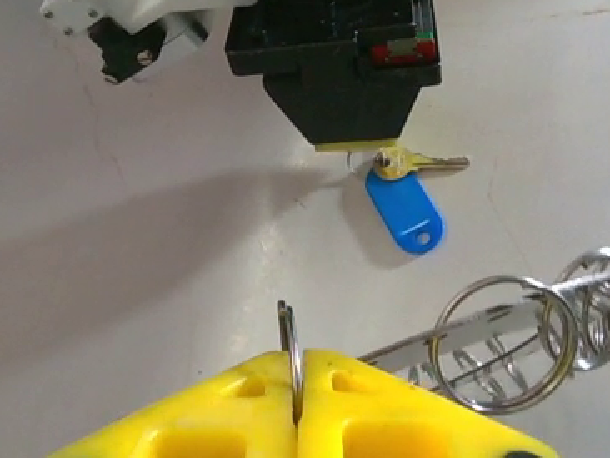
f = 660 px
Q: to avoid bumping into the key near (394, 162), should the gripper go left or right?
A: Left.
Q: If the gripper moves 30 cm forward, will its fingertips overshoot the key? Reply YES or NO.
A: YES.
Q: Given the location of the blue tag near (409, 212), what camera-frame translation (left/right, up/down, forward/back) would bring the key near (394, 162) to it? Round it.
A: Right: 0 cm, down: 2 cm and back: 1 cm.
